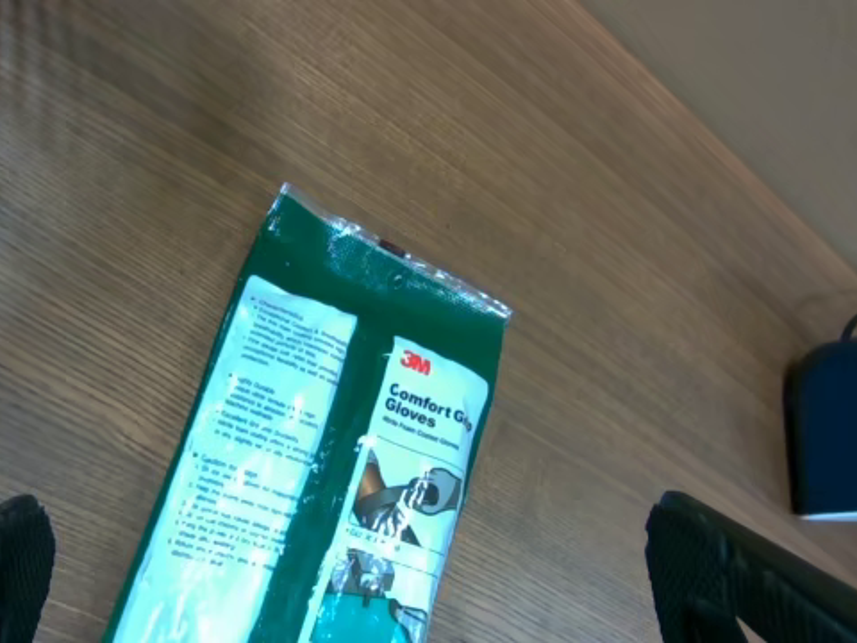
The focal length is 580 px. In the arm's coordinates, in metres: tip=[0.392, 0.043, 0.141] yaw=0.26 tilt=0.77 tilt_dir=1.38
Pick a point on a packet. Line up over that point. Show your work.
Packet: at (293, 545)
Where the gripper would land: (202, 483)
Error right in the image ≈ 0.036 m
Error up in the image ≈ -0.024 m
Image right, in the arm's axes = (cos(yaw), sin(yaw)) = (cos(0.26), sin(0.26)) = (0.966, 0.257)
Image up, in the arm's axes = (-sin(yaw), cos(yaw)) = (-0.257, 0.966)
Move = error right × image right + error up × image up = 0.036 × (0.966, 0.257) + (-0.024) × (-0.257, 0.966) = (0.041, -0.014) m
New position = tip + move = (0.392, 0.043) + (0.041, -0.014) = (0.433, 0.029) m
Length of the move = √(0.041² + (-0.014)²) = 0.043 m
Lined up before moving (within 0.02 m)? 0.043 ≥ 0.02, so no
